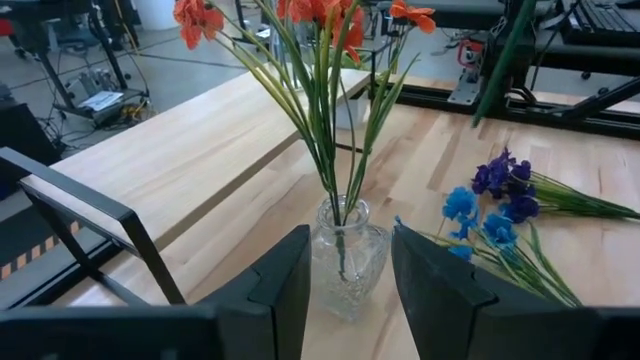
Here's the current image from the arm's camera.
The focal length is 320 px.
distance from camera to the spot at <352, 339>: 0.312 m.
distance from camera to the spot at <64, 171>: 0.317 m.
distance from camera to the spot at <61, 122>: 2.770 m.
distance from camera to the spot at <333, 282>: 0.276 m.
distance from camera to the spot at <388, 280>: 0.362 m.
